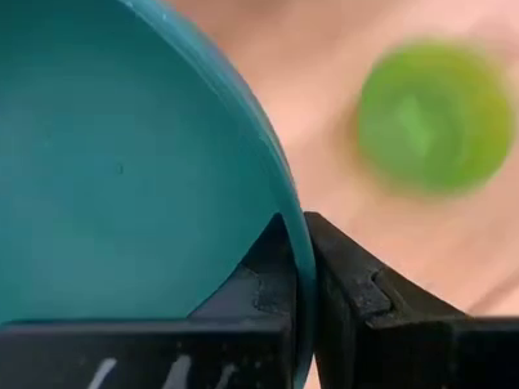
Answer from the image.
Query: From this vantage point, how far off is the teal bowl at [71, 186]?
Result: approx. 13.0 cm
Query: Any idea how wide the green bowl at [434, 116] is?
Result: approx. 11.6 cm
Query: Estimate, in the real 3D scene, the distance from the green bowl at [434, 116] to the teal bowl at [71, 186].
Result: approx. 30.6 cm
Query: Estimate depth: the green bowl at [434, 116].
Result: approx. 35.2 cm
